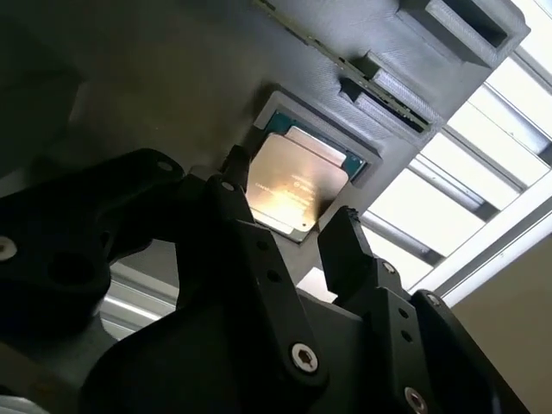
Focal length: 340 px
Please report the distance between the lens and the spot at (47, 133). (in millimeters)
140 millimeters, roughly.
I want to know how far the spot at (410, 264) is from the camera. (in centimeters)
20.8 centimeters or so.
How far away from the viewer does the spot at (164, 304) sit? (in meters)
Around 0.224 meters.
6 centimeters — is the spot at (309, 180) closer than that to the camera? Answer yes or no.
no
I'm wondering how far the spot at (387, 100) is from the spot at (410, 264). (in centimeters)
Approximately 11.9 centimeters.
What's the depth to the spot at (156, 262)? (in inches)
About 7.8 inches.
